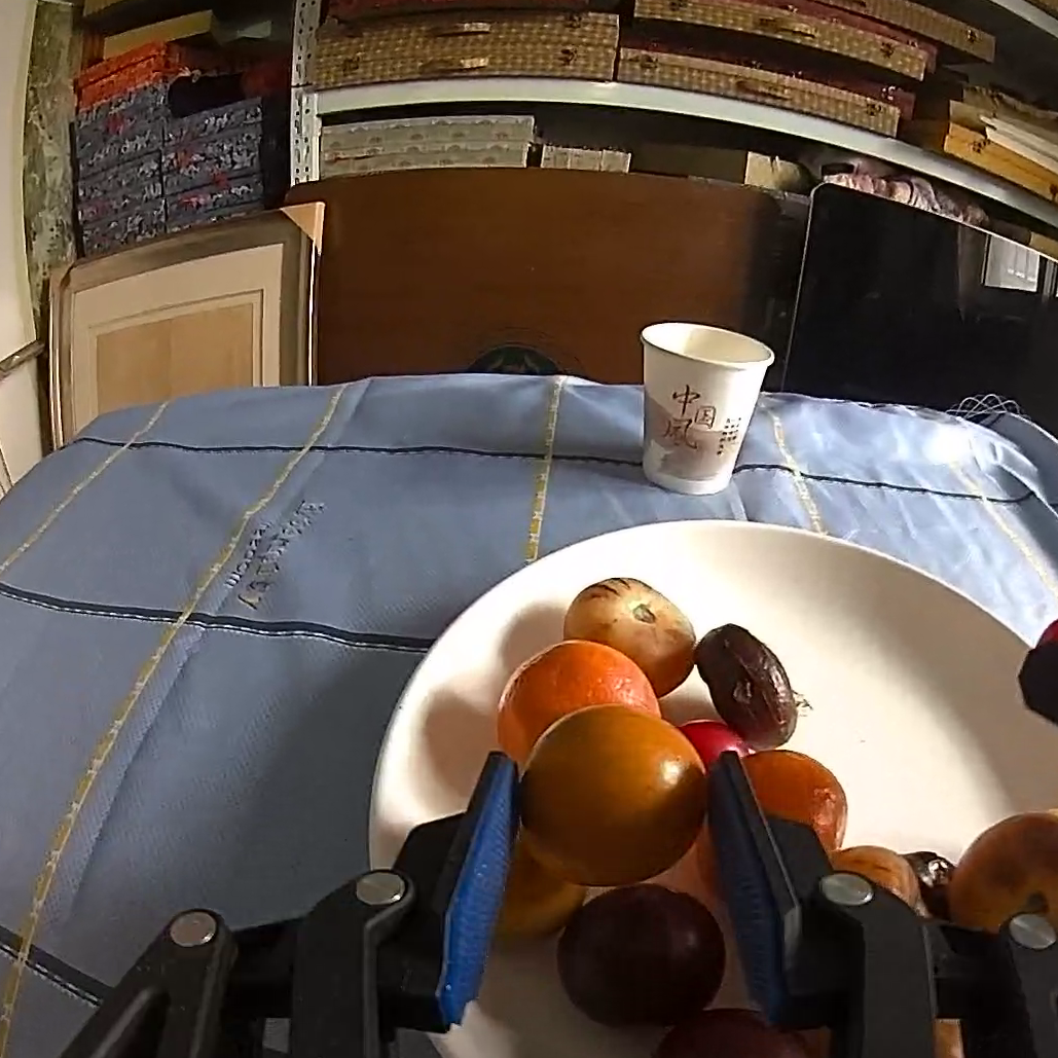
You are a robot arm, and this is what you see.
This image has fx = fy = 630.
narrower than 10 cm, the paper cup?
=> Yes
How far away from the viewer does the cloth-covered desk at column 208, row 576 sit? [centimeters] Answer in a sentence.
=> The distance between the lens and the cloth-covered desk is 26.2 cm.
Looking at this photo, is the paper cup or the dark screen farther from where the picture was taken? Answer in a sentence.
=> Between the dark screen and the paper cup, the one that lies farther from the camera is the dark screen.
